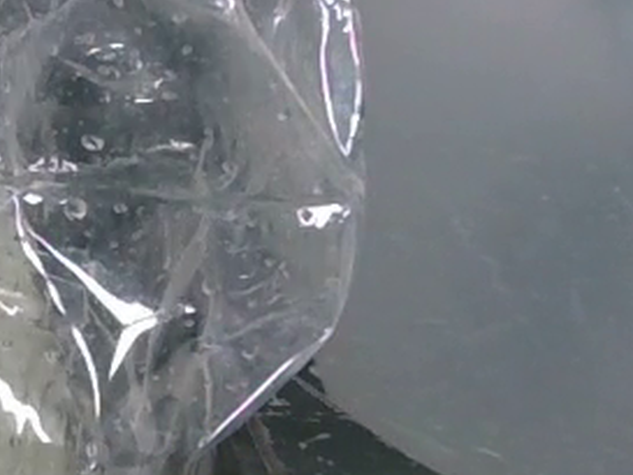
For this image, determine the depth of the surface at <302, 72>.
=> About 90 millimetres from the camera.
For this image, determine the depth of the surface at <246, 54>.
=> About 86 millimetres from the camera.
For this image, determine the depth of the surface at <258, 86>.
=> About 87 millimetres from the camera.
For this image, determine the depth of the surface at <195, 304>.
=> About 86 millimetres from the camera.
For this image, determine the depth of the surface at <578, 242>.
=> About 601 millimetres from the camera.
For this image, determine the depth of the surface at <495, 404>.
=> About 505 millimetres from the camera.
